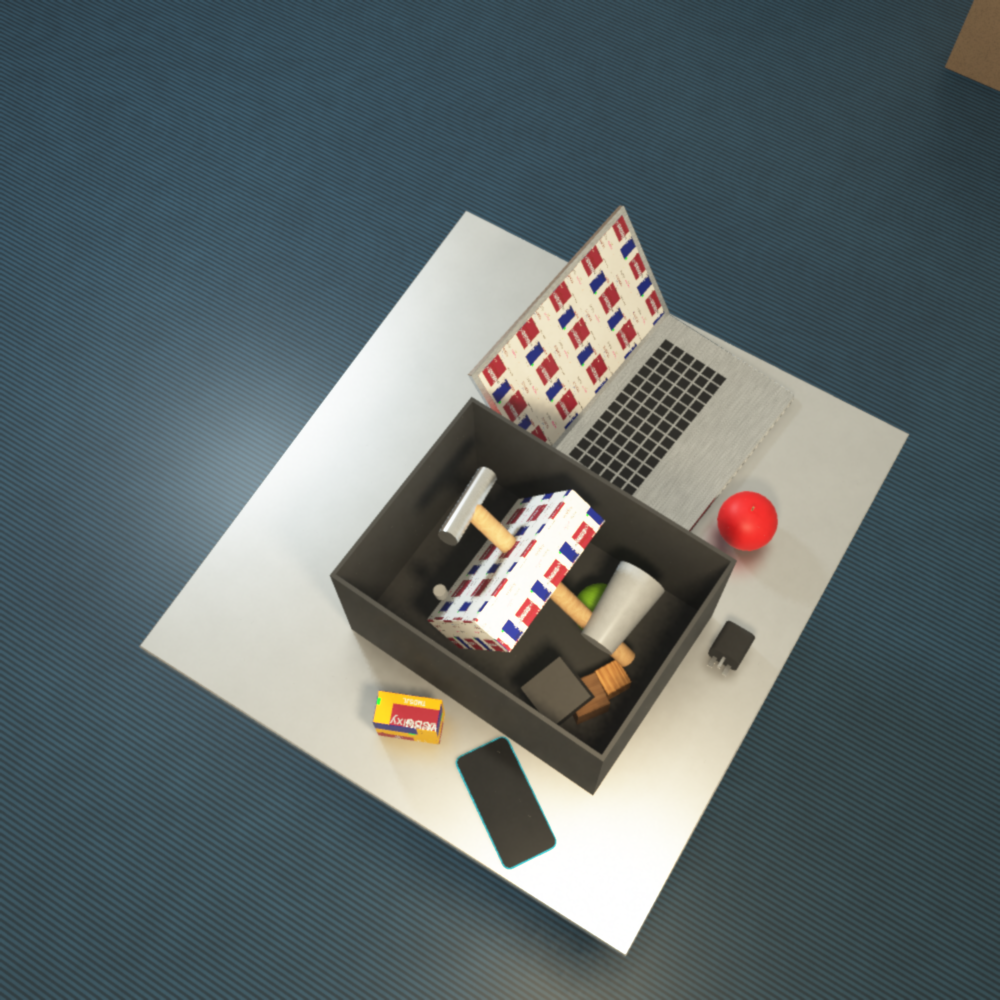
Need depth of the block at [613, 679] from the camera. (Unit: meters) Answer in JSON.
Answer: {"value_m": 1.68}
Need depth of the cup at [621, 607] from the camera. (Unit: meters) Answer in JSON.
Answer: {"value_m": 1.62}
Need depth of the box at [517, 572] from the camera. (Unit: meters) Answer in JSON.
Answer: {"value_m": 1.53}
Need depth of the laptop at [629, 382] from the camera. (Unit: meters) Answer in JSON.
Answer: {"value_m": 1.88}
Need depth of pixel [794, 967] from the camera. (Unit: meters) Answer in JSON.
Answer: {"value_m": 2.28}
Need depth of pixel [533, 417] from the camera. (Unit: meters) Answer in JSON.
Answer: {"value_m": 1.79}
